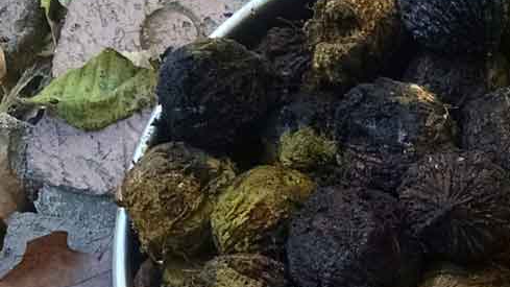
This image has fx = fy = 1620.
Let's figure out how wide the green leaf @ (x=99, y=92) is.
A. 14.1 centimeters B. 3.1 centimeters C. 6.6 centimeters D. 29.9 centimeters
B
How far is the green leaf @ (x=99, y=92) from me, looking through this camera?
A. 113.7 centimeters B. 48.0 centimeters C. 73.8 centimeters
C
